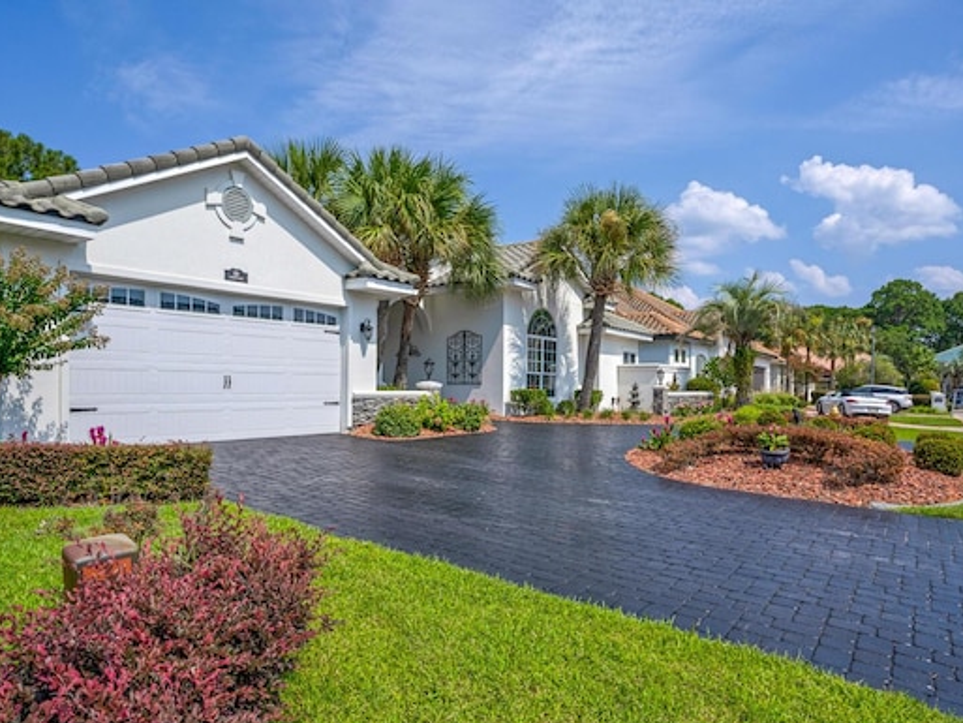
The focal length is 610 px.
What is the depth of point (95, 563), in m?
3.06
